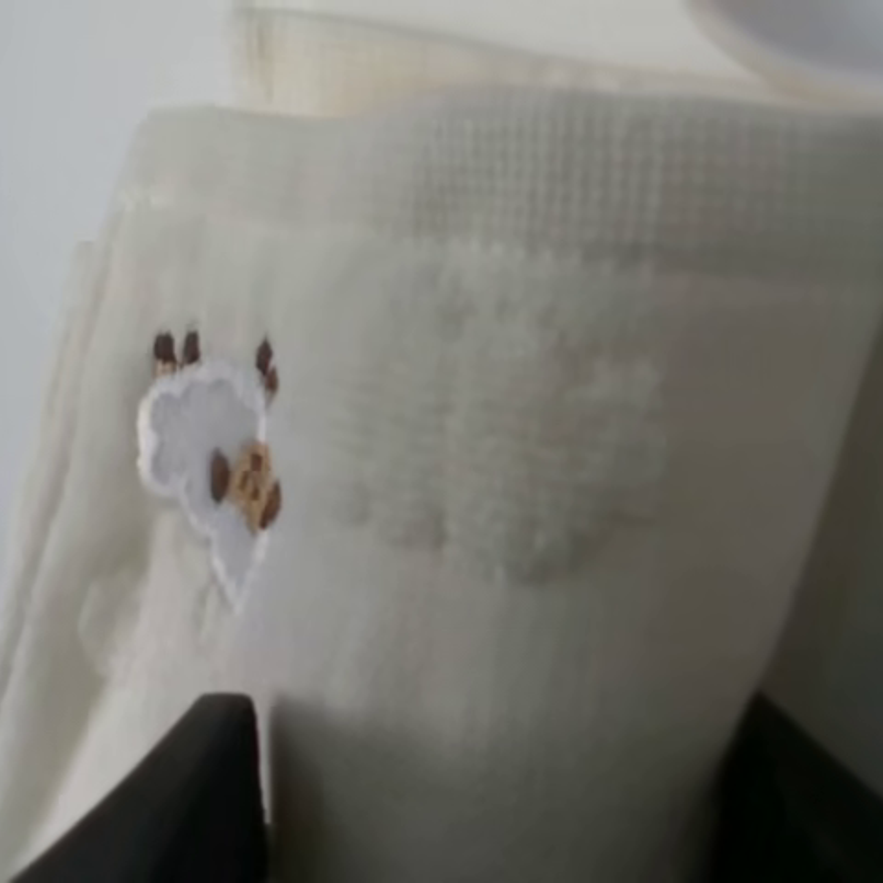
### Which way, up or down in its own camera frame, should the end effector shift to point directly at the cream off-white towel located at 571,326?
Up

